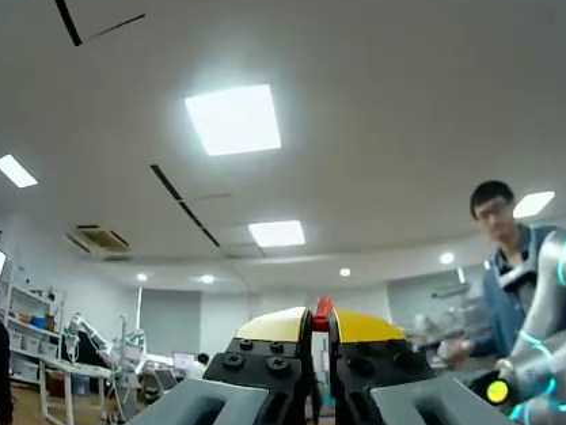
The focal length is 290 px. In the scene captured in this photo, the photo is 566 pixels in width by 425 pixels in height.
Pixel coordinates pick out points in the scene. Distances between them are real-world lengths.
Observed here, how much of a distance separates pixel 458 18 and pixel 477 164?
167.3 centimetres

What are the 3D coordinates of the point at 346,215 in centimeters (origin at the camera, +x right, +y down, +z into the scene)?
(70.2, 3.4, 313.0)

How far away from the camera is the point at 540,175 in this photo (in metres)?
2.509

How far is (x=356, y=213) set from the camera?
3.112 metres

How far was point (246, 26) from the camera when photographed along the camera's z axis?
132.7 centimetres

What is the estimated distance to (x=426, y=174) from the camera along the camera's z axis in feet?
8.239

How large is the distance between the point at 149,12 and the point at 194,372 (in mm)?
4610

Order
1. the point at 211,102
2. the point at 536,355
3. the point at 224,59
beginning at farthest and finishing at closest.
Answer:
1. the point at 211,102
2. the point at 224,59
3. the point at 536,355

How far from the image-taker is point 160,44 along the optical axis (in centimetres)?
138.2

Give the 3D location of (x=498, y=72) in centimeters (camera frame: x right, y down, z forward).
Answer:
(148.8, -96.6, 141.3)

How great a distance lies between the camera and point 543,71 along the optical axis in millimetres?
1289

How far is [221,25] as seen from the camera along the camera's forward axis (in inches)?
51.57

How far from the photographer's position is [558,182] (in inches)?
104.25

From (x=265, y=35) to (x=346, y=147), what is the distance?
1128 millimetres

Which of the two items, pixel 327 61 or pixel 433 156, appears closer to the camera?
pixel 327 61

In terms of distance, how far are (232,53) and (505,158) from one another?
2710 mm

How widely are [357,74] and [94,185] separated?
274.5cm

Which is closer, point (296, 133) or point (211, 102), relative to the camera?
point (211, 102)

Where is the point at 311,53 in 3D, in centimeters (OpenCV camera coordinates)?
(14.3, -91.8, 148.3)

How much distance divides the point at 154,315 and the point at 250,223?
412.0cm

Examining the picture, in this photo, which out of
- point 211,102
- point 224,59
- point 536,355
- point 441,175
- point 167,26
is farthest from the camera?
point 441,175

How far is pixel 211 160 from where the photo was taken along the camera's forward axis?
2333 mm

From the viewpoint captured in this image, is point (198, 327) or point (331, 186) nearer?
point (331, 186)
